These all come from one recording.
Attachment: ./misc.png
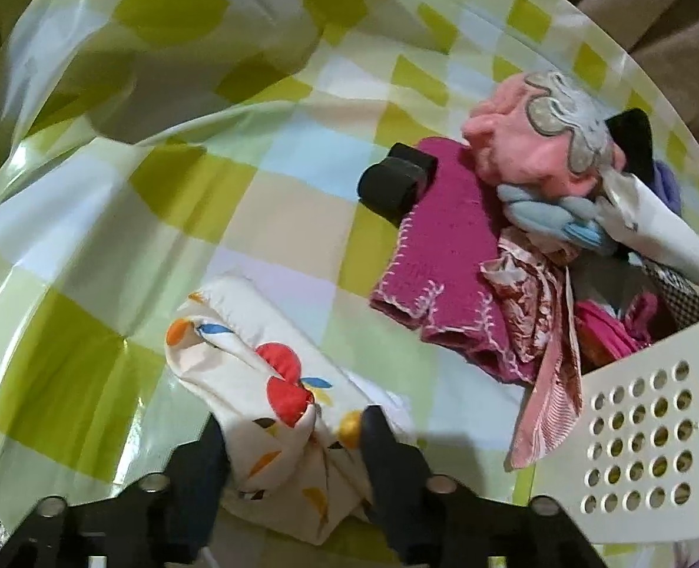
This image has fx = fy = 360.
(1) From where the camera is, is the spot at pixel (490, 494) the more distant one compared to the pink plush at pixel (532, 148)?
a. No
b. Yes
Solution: a. No
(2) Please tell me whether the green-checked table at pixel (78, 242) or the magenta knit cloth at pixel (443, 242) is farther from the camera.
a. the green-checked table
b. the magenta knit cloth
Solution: b. the magenta knit cloth
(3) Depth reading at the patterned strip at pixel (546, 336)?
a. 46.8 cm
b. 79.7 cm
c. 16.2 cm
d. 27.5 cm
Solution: c. 16.2 cm
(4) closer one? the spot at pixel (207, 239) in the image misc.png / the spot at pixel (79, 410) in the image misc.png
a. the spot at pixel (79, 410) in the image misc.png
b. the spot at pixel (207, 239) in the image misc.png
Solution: a. the spot at pixel (79, 410) in the image misc.png
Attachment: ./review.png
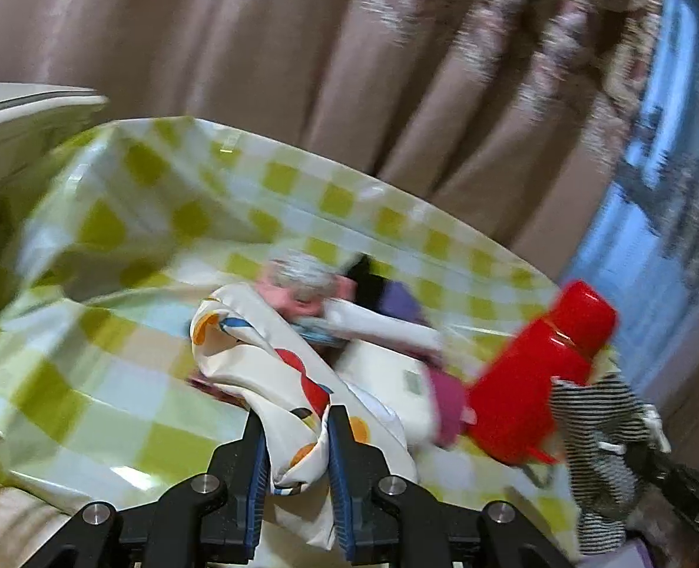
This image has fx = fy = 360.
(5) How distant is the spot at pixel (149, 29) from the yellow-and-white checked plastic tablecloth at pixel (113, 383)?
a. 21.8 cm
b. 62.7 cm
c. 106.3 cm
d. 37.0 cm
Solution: b. 62.7 cm
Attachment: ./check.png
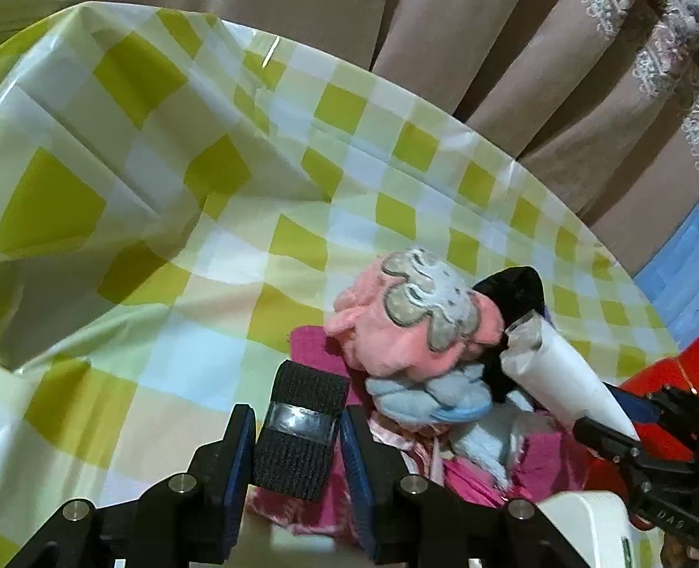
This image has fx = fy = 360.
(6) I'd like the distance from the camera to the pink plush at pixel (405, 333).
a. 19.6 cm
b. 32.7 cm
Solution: a. 19.6 cm
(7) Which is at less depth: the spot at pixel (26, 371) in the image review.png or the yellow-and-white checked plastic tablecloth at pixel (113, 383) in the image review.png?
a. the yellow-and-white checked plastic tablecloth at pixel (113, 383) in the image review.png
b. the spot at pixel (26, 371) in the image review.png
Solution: b. the spot at pixel (26, 371) in the image review.png
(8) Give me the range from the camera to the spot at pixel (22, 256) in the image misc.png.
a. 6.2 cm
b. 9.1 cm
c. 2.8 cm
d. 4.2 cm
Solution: b. 9.1 cm
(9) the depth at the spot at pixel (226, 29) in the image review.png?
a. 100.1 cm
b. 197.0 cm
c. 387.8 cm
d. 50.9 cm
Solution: d. 50.9 cm
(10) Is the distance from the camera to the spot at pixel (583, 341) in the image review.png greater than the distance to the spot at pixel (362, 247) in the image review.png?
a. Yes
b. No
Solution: b. No
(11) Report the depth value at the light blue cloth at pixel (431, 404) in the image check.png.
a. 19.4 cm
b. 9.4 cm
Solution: a. 19.4 cm
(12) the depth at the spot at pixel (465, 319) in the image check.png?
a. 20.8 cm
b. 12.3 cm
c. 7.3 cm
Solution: a. 20.8 cm
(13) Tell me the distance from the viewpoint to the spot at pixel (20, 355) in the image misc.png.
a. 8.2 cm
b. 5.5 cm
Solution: a. 8.2 cm
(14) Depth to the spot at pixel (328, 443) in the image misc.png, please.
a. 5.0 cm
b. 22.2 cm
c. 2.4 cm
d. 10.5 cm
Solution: d. 10.5 cm
